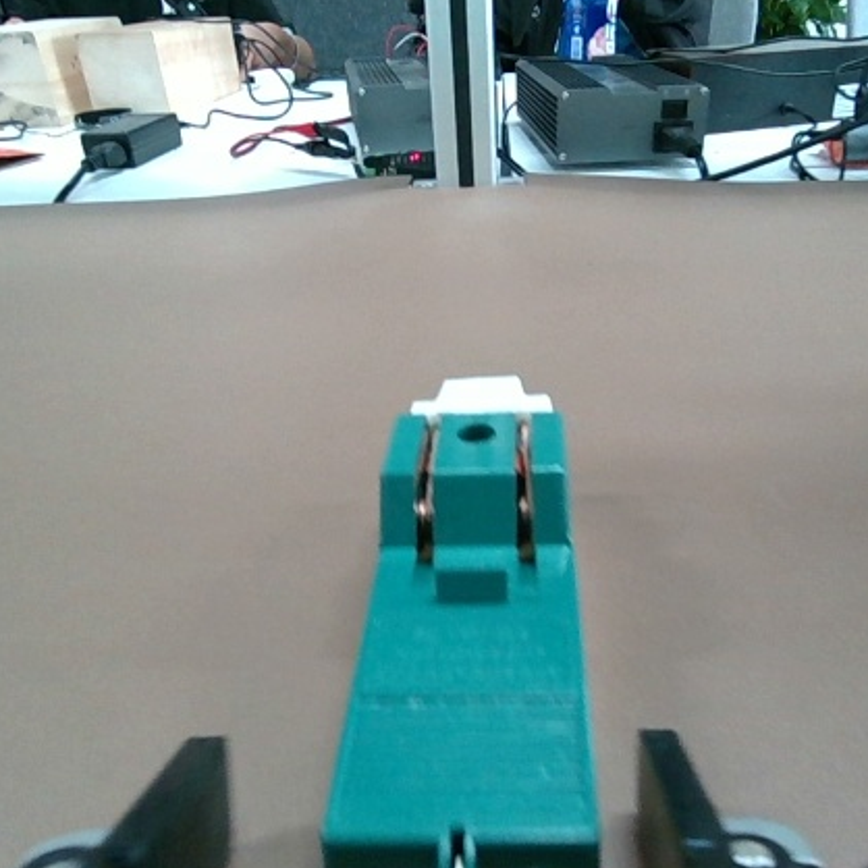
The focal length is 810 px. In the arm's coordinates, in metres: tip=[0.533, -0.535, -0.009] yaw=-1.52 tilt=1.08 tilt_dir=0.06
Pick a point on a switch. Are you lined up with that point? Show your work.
Switch: at (470, 636)
Spot straight below the gripper: (435, 759)
Gap right in the picture ≈ 0.008 m
Gap up in the picture ≈ 0.003 m
Picture right, in the arm's axes = (cos(yaw), sin(yaw)) = (cos(-1.52), sin(-1.52)) = (0.051, -0.999)
Picture up, in the arm's axes = (-sin(yaw), cos(yaw)) = (0.999, 0.051)
Move = gap right · picture right + gap up · picture up = 0.008 · (0.051, -0.999) + 0.003 · (0.999, 0.051) = (0.003, -0.008) m
New position = tip + move = (0.533, -0.535) + (0.003, -0.008) = (0.536, -0.543) m
Distance to move = √(0.003² + (-0.008)²) = 0.009 m
Lined up (within 0.02 m)? 0.009 < 0.02, so yes
